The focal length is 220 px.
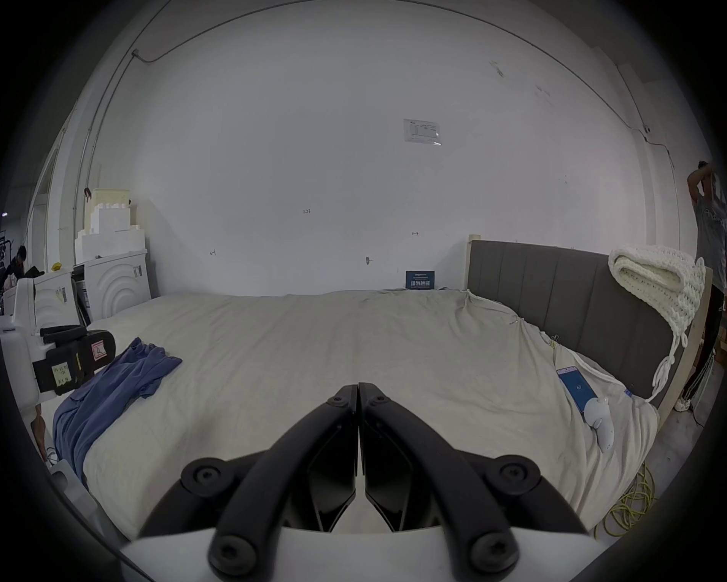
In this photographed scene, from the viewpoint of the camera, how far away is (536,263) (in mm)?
594

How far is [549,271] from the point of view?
20.80 inches

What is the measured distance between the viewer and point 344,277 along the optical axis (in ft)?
4.012

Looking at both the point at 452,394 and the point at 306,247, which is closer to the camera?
the point at 452,394

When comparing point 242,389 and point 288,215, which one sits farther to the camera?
point 288,215

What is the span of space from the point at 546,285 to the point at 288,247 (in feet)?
4.003

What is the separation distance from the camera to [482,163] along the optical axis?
3.540 feet

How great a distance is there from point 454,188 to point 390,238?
50.7 cm

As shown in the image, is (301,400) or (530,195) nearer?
(301,400)

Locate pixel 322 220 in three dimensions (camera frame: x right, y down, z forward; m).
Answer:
(-0.225, -0.392, 1.144)

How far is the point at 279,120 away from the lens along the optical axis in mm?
975

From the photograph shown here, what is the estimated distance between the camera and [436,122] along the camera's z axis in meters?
1.014

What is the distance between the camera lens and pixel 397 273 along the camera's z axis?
123.0 cm

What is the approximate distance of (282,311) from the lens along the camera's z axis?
86.4cm

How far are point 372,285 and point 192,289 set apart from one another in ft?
4.061

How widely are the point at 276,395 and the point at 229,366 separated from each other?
0.573ft

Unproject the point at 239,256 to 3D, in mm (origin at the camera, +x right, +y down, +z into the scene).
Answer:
(-748, -208, 1165)

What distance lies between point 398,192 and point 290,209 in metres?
0.614

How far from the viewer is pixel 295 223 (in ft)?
3.741

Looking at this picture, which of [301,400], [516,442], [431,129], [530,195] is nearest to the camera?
[516,442]

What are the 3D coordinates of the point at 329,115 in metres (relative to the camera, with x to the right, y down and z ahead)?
(-0.198, -1.025, 0.989)

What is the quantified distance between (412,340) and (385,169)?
3.134ft

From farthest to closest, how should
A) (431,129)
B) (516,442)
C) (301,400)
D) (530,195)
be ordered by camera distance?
(530,195)
(431,129)
(301,400)
(516,442)
